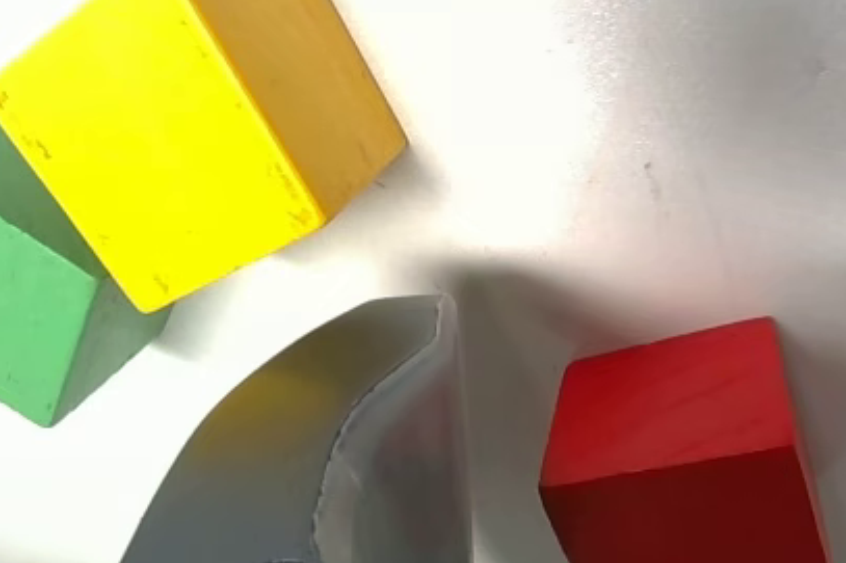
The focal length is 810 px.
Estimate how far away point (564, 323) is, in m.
0.159
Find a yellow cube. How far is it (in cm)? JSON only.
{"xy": [192, 98], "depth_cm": 11.2}
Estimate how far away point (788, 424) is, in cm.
12.0
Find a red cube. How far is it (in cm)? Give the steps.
Location: (693, 485)
Edge pixels: (555, 532), (809, 475)
Size in pixels = sqrt((809 - 555)**2 + (532 - 475)**2) = 260 px
Physical size ~ 4.0 cm
Depth = focal length * physical size / size in pixels = 810 * 4.0 / 260 = 12.5 cm
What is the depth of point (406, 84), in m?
0.142
